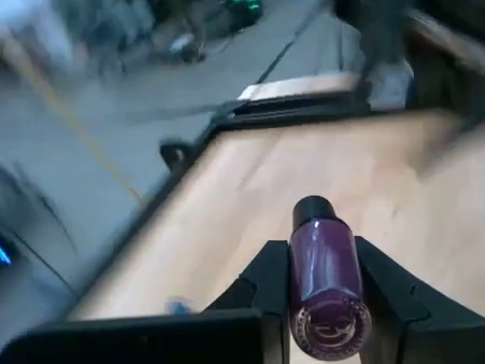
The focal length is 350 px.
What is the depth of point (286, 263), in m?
0.08
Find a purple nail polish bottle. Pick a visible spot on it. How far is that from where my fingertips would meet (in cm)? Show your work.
Where the fingertips would meet: at (320, 248), depth ≈ 11.0 cm
Purple nail polish bottle: at (322, 280), depth ≈ 7.3 cm
Forward = object depth - fingertip depth = 7.3 - 11.0 = -3.7 cm
Right of the fingertips ≈ -0.3 cm
Down from the fingertips ≈ 0.0 cm
Distance = sqrt(forward^2 + right^2 + down^2) = sqrt((-3.7)^2 + (-0.3)^2 + 0.0^2) = 3.7 cm
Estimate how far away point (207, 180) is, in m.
0.53
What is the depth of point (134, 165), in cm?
254.0
